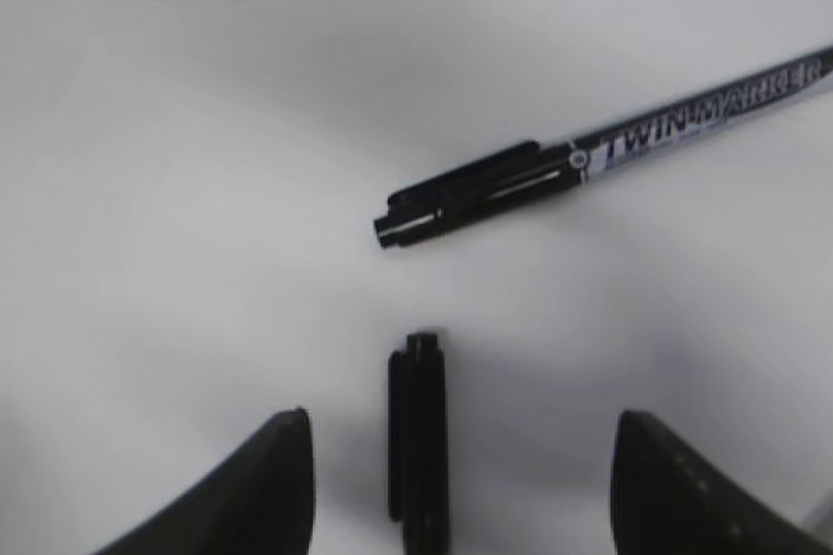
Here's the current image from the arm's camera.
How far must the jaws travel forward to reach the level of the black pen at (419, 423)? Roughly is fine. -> 4 cm
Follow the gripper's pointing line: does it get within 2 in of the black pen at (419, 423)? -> yes
